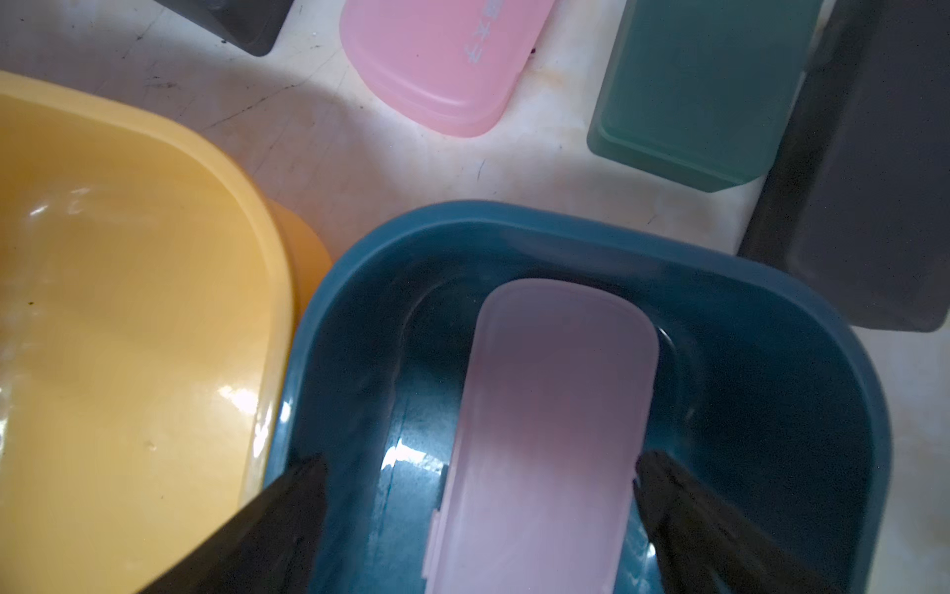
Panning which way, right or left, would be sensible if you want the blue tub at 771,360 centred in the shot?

right

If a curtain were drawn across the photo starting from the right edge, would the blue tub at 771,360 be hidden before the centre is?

yes

